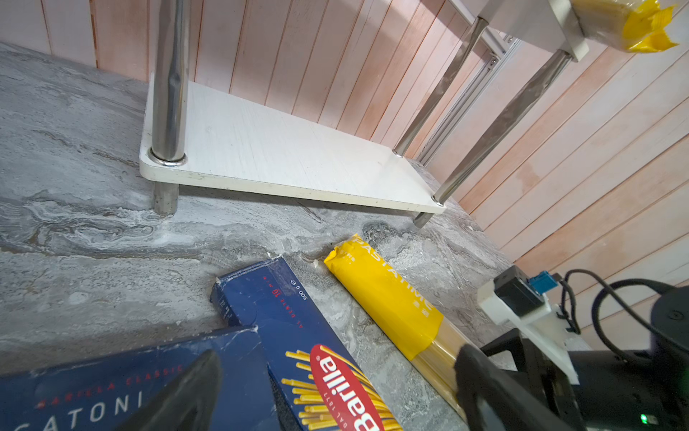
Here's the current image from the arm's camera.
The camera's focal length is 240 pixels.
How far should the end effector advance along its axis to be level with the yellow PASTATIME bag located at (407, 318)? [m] Approximately 0.139 meters
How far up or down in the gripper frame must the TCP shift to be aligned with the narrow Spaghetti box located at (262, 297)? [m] Down by 0.061 meters
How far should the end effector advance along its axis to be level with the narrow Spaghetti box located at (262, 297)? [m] Approximately 0.101 meters
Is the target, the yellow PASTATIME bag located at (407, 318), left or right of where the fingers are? Right
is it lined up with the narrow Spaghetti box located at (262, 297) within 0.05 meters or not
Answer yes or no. No
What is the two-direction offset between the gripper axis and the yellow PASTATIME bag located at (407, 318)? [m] Right by 0.083 meters / down by 0.127 meters
